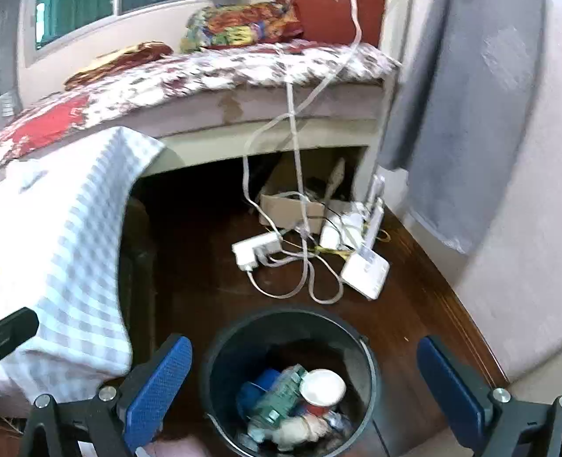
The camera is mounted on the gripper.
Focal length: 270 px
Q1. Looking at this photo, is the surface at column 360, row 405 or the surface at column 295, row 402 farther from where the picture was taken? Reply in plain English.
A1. Of the surface at column 360, row 405 and the surface at column 295, row 402, the more distant from the viewpoint is the surface at column 295, row 402.

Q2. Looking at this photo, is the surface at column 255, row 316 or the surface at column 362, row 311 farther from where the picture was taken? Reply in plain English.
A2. Of the surface at column 255, row 316 and the surface at column 362, row 311, the more distant from the viewpoint is the surface at column 362, row 311.

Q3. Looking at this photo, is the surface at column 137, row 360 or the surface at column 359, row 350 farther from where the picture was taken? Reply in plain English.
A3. Of the surface at column 137, row 360 and the surface at column 359, row 350, the more distant from the viewpoint is the surface at column 137, row 360.

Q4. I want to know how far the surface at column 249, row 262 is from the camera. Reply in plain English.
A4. Measured from the camera, the surface at column 249, row 262 is 28.2 in away.

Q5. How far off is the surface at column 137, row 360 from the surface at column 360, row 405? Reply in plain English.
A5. The estimated distance from the surface at column 137, row 360 to the surface at column 360, row 405 is 17.2 in.

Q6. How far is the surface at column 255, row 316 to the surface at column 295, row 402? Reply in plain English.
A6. The direct distance between the surface at column 255, row 316 and the surface at column 295, row 402 works out to 6.8 in.

